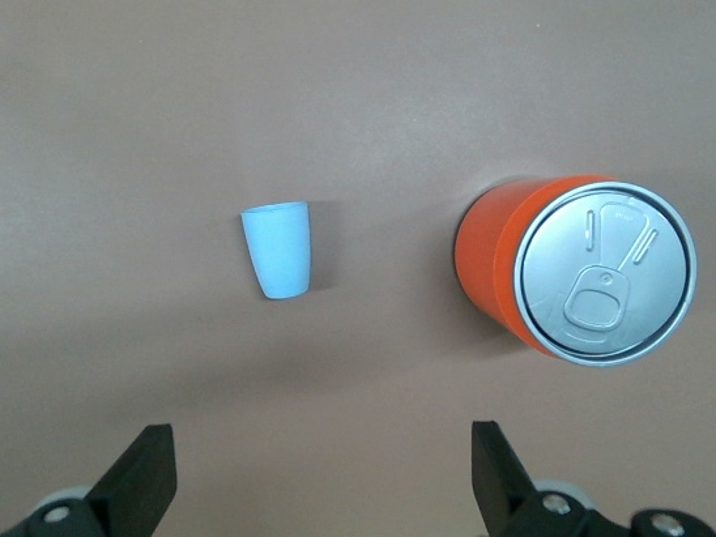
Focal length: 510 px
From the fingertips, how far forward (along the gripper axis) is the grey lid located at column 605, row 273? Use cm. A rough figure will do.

28cm.

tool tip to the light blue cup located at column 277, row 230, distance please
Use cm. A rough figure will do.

42cm.

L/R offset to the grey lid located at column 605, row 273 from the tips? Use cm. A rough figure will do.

Right 23cm.

